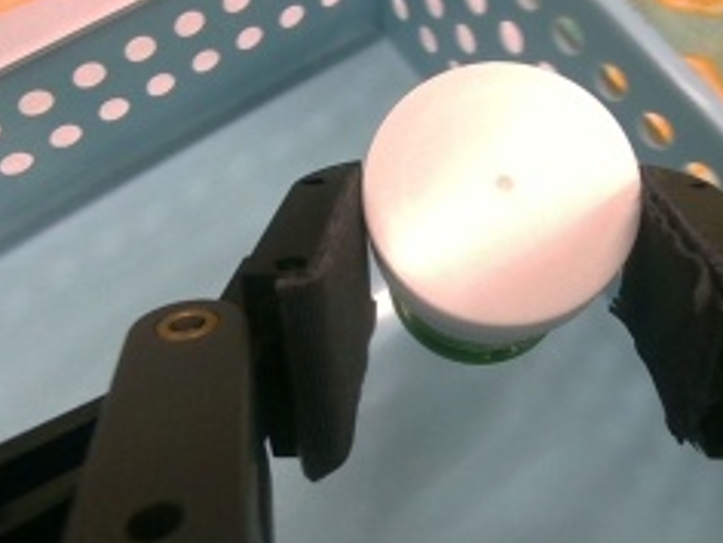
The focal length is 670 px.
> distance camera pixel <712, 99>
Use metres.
0.125 m
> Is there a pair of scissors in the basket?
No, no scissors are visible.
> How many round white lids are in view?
There is one round white lid.
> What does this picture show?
A black gripper is holding a container with a round white lid and a green part below it, over a light blue plastic basket with holes in its sides.
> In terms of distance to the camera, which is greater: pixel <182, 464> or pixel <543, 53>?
pixel <543, 53>
